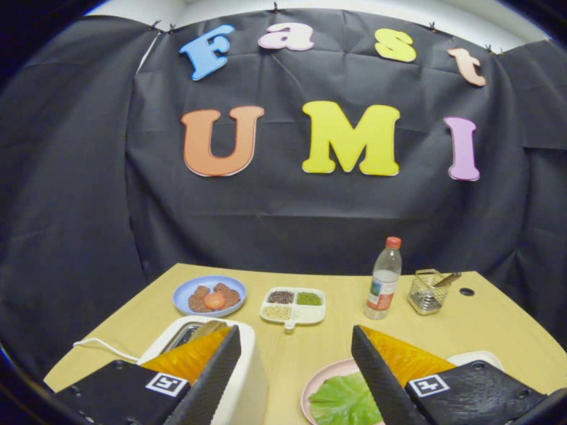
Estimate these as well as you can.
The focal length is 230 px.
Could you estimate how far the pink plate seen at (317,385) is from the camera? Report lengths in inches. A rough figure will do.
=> Roughly 11 inches
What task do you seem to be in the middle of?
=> It looks like preparing food at a table, perhaps making a sandwich.
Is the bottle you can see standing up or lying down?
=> The bottle is standing upright on the table.
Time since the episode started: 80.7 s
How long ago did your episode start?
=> 80.7 seconds ago
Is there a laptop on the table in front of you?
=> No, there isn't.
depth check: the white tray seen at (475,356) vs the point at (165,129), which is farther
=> The point at (165,129)
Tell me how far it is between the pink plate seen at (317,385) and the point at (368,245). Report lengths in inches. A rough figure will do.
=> Roughly 25 inches
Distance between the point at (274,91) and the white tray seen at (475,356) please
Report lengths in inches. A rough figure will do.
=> Roughly 44 inches
